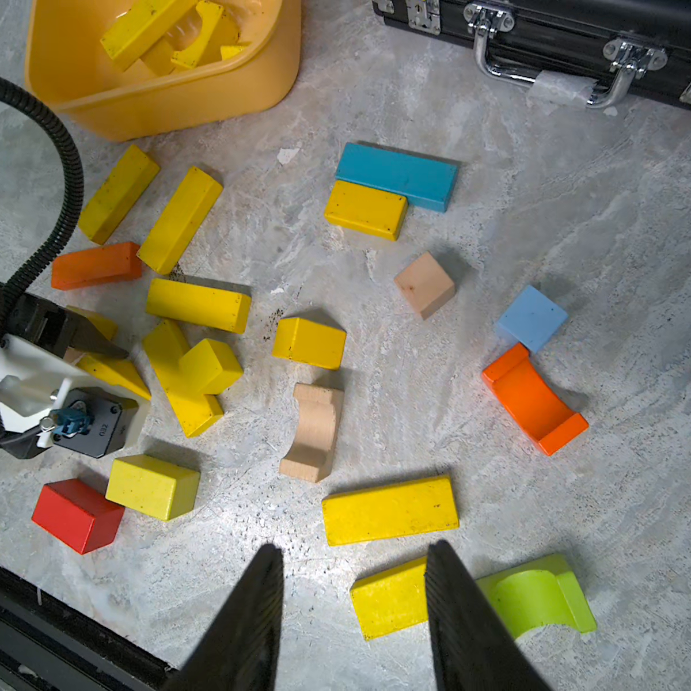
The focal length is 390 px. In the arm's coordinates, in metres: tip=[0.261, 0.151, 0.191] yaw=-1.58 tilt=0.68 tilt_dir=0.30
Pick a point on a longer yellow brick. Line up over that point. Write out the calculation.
Longer yellow brick: at (399, 509)
Going straight down, the gripper lands at: (406, 468)
Error right in the picture ≈ -0.004 m
Error up in the picture ≈ -0.024 m
Picture right, in the arm's axes = (cos(yaw), sin(yaw)) = (cos(-1.58), sin(-1.58)) = (-0.009, -1.000)
Picture up, in the arm's axes = (-sin(yaw), cos(yaw)) = (1.000, -0.009)
Move = error right * picture right + error up * picture up = -0.004 * (-0.009, -1.000) + (-0.024) * (1.000, -0.009) = (-0.024, 0.004) m
Target = tip + move = (0.261, 0.151) + (-0.024, 0.004) = (0.237, 0.155) m
Length of the move = sqrt((-0.024)^2 + 0.004^2) = 0.024 m
Already lined up (within 0.02 m)? 0.024 >= 0.02, so no
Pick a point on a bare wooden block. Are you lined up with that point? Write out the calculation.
Bare wooden block: at (307, 464)
Going straight down, the gripper lands at: (406, 468)
Error right in the picture ≈ -0.066 m
Error up in the picture ≈ 0.002 m
Picture right, in the arm's axes = (cos(yaw), sin(yaw)) = (cos(-1.58), sin(-1.58)) = (-0.009, -1.000)
Picture up, in the arm's axes = (-sin(yaw), cos(yaw)) = (1.000, -0.009)
Move = error right * picture right + error up * picture up = -0.066 * (-0.009, -1.000) + 0.002 * (1.000, -0.009) = (0.003, 0.066) m
Target = tip + move = (0.261, 0.151) + (0.003, 0.066) = (0.264, 0.217) m
Length of the move = sqrt(0.003^2 + 0.066^2) = 0.066 m
Lined up (within 0.02 m)? 0.066 >= 0.02, so no
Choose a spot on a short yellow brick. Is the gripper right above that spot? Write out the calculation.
Short yellow brick: at (307, 341)
Going straight down, the gripper lands at: (406, 468)
Error right in the picture ≈ -0.069 m
Error up in the picture ≈ 0.083 m
Picture right, in the arm's axes = (cos(yaw), sin(yaw)) = (cos(-1.58), sin(-1.58)) = (-0.009, -1.000)
Picture up, in the arm's axes = (-sin(yaw), cos(yaw)) = (1.000, -0.009)
Move = error right * picture right + error up * picture up = -0.069 * (-0.009, -1.000) + 0.083 * (1.000, -0.009) = (0.084, 0.068) m
Target = tip + move = (0.261, 0.151) + (0.084, 0.068) = (0.345, 0.219) m
Length of the move = sqrt(0.084^2 + 0.068^2) = 0.108 m
Lined up (within 0.02 m)? 0.108 >= 0.02, so no
